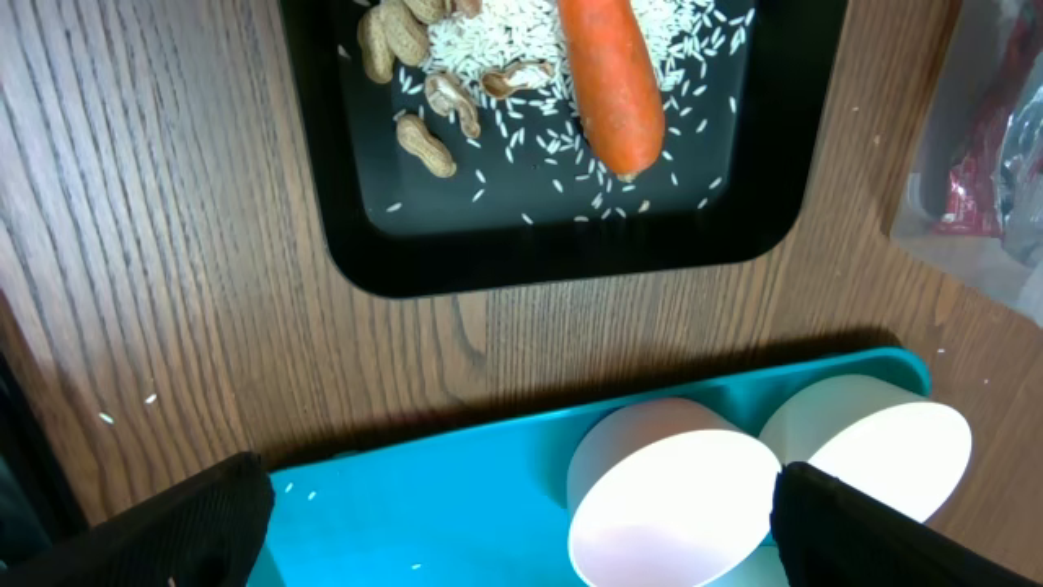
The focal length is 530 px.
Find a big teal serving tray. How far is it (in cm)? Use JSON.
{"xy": [432, 511], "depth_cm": 30.1}
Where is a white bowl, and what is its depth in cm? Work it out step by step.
Pixel: (885, 439)
Edge pixels: (789, 401), (960, 476)
Size in pixels = √((960 − 789)² + (476 − 401)²) = 187 px
True size ≈ 10.8 cm
Distance from the camera = focal length × true size ÷ size in pixels = 530 × 10.8 ÷ 187 = 30.6 cm
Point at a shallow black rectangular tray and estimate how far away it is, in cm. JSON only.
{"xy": [453, 245], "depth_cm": 22.9}
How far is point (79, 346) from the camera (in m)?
0.22
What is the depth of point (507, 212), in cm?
23.1
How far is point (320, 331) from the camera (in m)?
0.24
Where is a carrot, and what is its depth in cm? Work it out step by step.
Pixel: (613, 74)
Edge pixels: (575, 94), (654, 78)
Size in pixels = √((654 − 575)² + (94 − 78)²) = 81 px
True size ≈ 2.9 cm
Distance from the camera = focal length × true size ÷ size in pixels = 530 × 2.9 ÷ 81 = 19.0 cm
